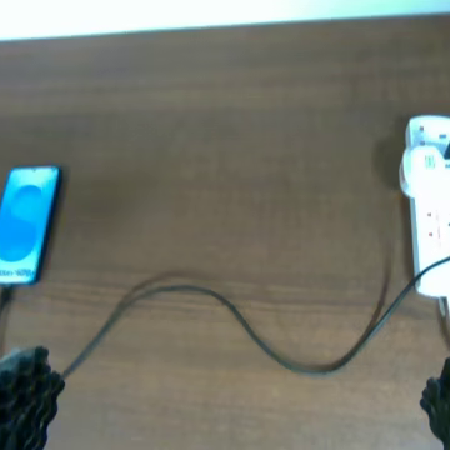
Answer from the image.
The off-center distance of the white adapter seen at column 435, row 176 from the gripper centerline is 19.0 centimetres right.
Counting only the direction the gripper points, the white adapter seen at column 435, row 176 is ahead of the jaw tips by 32.5 centimetres.
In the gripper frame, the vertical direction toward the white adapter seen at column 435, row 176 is down.
